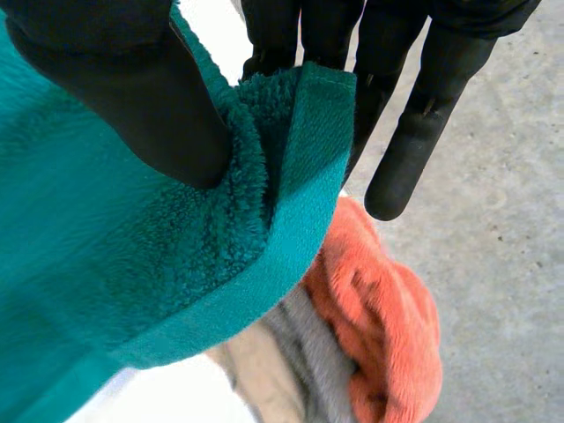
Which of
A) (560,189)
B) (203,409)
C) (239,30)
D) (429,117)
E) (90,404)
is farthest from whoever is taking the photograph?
(239,30)

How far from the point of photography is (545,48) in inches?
19.35

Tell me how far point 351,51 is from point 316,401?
55.7cm

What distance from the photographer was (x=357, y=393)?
278 millimetres

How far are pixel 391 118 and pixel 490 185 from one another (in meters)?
0.202

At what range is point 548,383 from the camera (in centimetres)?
65.2

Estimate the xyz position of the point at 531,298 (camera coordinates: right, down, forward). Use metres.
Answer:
(0.452, 0.160, 0.614)

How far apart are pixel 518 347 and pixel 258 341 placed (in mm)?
606

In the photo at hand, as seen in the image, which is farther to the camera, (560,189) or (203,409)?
(560,189)

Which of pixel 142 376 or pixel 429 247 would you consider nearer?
pixel 142 376

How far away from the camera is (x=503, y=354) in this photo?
0.672 metres

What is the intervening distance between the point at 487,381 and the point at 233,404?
2.085 feet

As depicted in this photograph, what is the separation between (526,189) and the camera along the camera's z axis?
22.07 inches

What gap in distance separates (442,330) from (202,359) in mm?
585

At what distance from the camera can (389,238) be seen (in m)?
0.701

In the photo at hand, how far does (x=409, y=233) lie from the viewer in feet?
2.225

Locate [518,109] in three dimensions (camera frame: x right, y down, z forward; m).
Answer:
(0.369, -0.153, 0.530)

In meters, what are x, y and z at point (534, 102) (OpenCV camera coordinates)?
(0.385, -0.160, 0.518)

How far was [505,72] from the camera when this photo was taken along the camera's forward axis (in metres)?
0.522

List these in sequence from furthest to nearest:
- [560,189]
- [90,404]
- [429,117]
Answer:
[560,189] > [90,404] > [429,117]

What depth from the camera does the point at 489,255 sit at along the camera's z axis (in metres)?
0.622

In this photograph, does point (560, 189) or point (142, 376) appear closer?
point (142, 376)

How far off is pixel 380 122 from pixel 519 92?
8.36 inches
